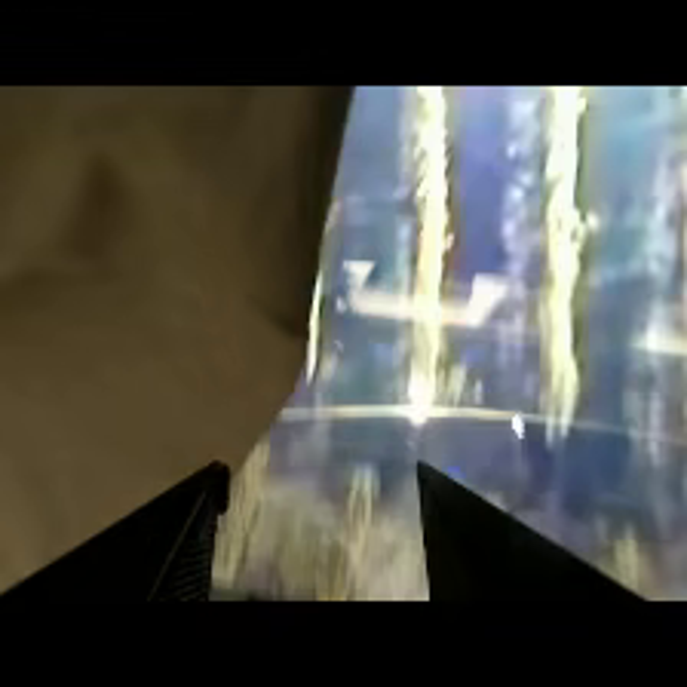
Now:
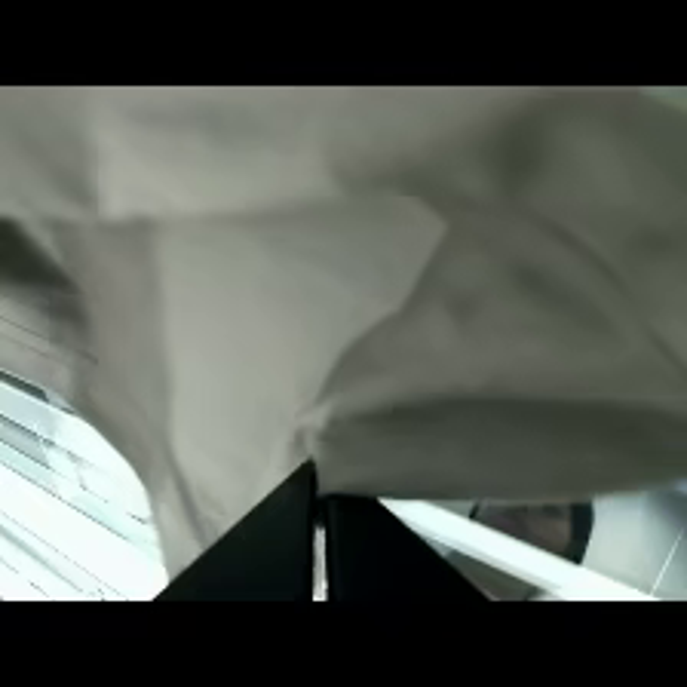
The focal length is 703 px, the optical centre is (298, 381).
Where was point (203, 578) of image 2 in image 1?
on the gripper
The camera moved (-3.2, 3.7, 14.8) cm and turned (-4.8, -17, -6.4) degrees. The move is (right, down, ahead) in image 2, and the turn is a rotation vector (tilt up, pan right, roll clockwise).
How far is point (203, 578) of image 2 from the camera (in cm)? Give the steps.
In image 1: it moves with the camera, so can't triangulate
Depth ≈ 10.9 cm
